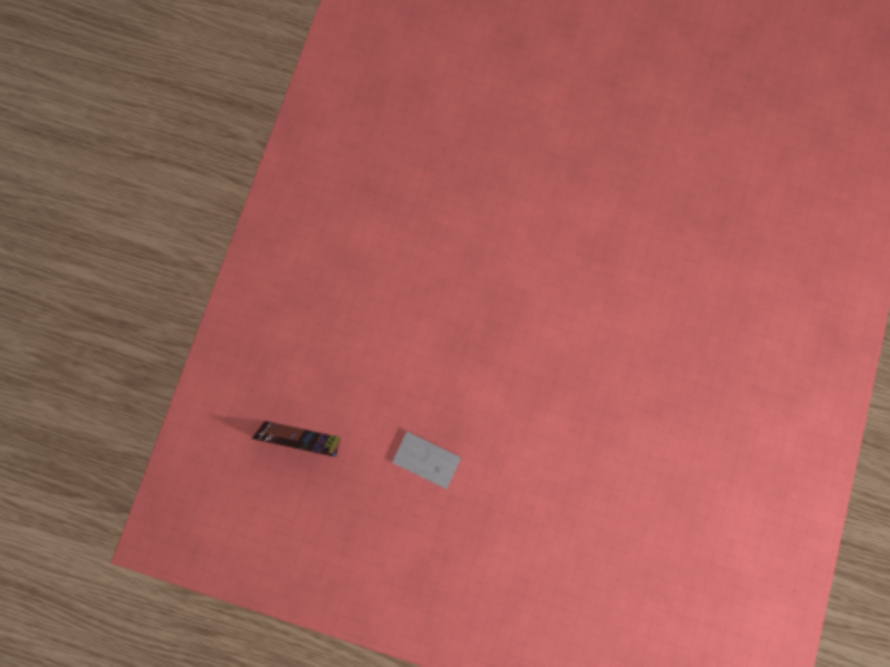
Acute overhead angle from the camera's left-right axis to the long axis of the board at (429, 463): 25 degrees
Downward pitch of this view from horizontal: 81 degrees
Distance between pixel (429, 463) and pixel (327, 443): 122 mm
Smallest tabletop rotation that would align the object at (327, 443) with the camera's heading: 79 degrees
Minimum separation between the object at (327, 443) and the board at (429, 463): 66 mm
